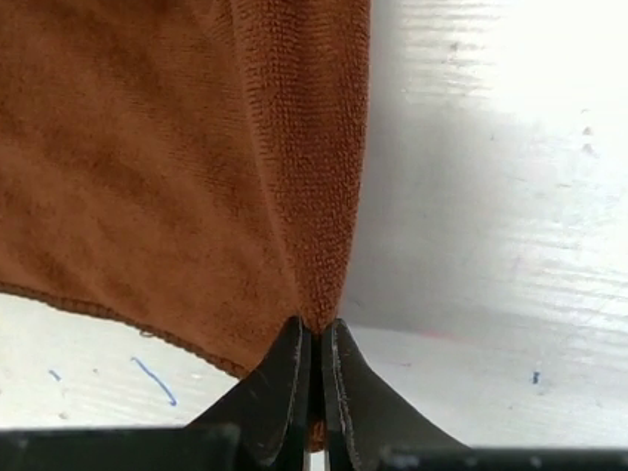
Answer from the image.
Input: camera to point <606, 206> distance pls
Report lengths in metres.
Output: 0.167 metres
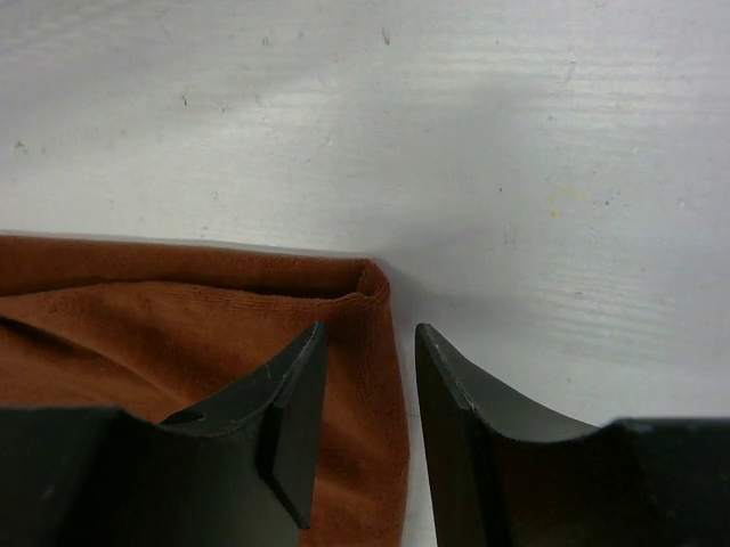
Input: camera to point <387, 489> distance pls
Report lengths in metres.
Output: 0.197 metres
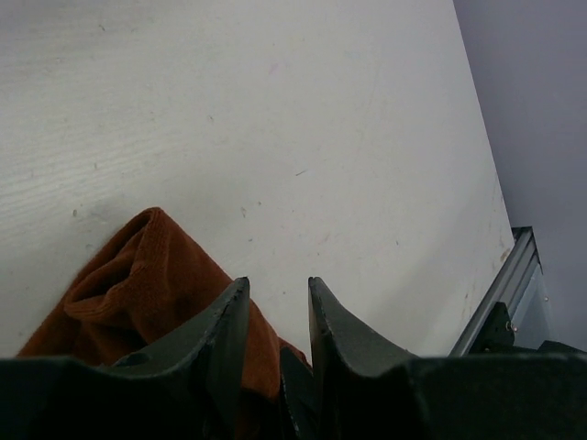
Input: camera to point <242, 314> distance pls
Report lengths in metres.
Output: 0.119 metres
